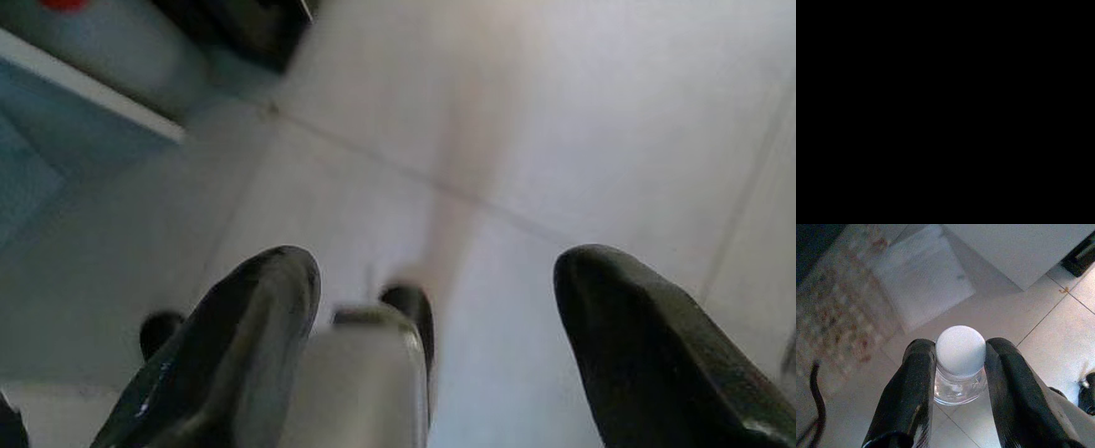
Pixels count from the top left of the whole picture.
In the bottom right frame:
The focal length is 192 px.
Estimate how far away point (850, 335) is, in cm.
72.6
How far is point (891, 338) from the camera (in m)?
0.702
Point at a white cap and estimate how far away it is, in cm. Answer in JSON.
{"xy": [960, 349], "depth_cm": 9.5}
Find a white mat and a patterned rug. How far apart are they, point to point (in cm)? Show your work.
White mat: at (921, 274), depth ~ 68.2 cm
Patterned rug: at (838, 317), depth ~ 73.8 cm
Gap in the image plane ~ 36.1 cm
Depth gap = 73.8 - 68.2 = 5.6 cm
Total distance = sqrt(gap in the image plane**2 + depth gap**2) = sqrt(36.1**2 + 5.6**2) = 36.5 cm
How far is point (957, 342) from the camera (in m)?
0.096
